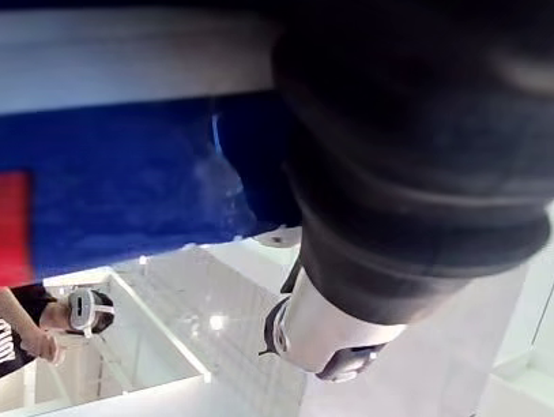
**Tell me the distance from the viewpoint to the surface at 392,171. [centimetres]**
5.7 centimetres

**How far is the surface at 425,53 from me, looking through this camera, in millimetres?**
51 millimetres

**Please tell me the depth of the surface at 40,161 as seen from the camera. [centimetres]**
5.4 centimetres

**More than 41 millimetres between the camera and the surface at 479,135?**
Yes

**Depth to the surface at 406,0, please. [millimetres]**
48 millimetres

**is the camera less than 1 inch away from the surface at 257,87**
No

